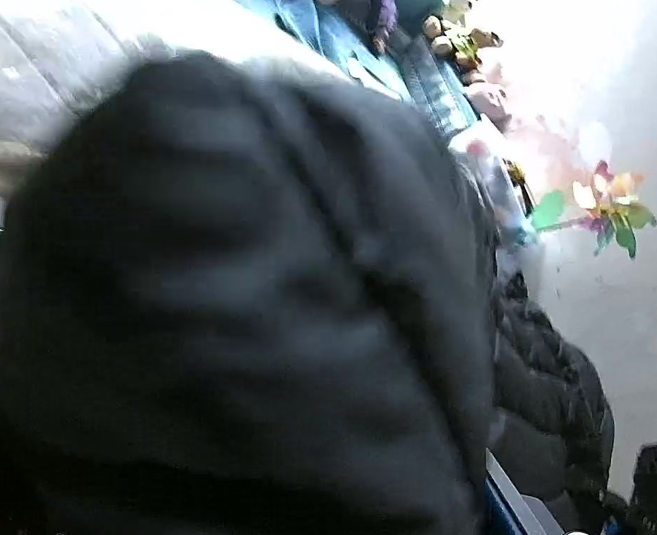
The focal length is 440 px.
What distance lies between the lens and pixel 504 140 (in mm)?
1574

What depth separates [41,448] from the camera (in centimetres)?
6.3

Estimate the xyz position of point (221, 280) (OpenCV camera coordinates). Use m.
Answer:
(-0.017, 0.002, 0.069)

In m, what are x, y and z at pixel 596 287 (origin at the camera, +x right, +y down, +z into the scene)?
(0.900, 0.034, 1.268)

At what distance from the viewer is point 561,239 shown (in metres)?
1.38

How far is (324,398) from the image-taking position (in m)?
0.07

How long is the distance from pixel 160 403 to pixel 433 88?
1.65 metres

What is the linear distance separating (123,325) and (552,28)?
2.01 meters

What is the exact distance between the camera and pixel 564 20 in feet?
4.71

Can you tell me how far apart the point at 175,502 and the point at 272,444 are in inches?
0.83

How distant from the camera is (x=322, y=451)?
0.220 ft

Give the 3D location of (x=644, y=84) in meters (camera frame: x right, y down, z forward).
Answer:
(1.172, -0.739, 1.210)

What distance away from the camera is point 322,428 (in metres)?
0.07

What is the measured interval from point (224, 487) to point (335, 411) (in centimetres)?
2.3

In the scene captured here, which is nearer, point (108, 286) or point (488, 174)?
point (108, 286)

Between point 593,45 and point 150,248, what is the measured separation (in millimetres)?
1919

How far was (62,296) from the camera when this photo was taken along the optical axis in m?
0.07

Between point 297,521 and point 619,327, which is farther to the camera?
point 619,327

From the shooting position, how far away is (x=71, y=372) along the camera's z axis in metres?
0.07

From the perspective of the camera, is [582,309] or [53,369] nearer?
[53,369]
